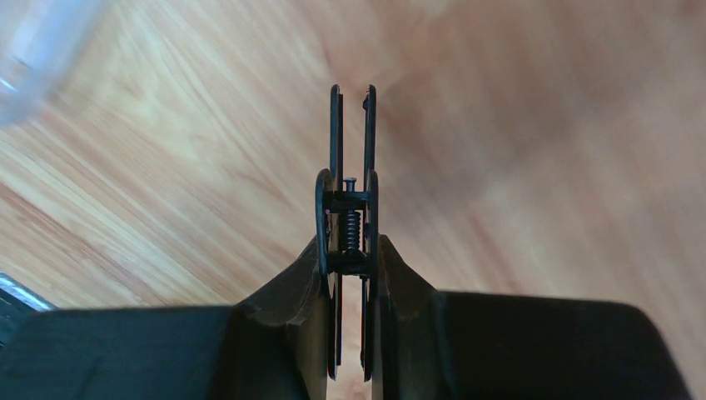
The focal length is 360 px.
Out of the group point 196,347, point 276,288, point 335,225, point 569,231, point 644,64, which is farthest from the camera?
point 569,231

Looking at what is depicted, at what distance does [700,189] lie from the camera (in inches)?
6.42

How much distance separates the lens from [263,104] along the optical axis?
15.8 cm

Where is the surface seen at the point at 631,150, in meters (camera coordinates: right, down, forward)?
(0.124, -0.021, 0.156)

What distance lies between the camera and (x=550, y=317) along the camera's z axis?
3.3 centimetres

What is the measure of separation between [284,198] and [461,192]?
0.088m

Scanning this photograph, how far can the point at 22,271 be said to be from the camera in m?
0.225

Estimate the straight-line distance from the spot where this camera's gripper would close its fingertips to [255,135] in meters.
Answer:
0.063

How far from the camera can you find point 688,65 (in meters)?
0.137

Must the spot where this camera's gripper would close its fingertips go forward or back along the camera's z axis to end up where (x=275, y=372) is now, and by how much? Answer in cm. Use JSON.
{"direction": "back", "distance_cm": 9.3}

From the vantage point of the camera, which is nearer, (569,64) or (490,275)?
(569,64)

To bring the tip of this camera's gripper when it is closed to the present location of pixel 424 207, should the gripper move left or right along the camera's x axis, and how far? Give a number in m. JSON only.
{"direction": "right", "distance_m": 0.043}

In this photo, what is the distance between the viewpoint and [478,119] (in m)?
0.154

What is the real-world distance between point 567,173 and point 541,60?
0.180ft

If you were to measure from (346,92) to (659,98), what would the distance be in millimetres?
128

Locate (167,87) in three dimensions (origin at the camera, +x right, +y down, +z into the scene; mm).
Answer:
(-80, -49, 157)

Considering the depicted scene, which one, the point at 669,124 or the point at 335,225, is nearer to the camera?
the point at 335,225

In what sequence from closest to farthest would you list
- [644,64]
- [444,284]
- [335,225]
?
1. [335,225]
2. [644,64]
3. [444,284]

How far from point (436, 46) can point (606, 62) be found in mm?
67

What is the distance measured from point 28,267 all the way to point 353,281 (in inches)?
8.05

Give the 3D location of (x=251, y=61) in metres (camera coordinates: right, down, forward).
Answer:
(-0.041, -0.057, 0.149)

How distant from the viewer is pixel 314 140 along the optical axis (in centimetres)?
16.5

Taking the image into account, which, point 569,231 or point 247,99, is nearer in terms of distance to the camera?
point 247,99

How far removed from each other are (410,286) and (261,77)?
0.110m

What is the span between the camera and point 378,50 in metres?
0.143

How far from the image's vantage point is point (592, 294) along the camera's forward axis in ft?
0.657

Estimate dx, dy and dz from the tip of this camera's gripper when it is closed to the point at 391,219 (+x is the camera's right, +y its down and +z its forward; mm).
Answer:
(28, -7, 35)
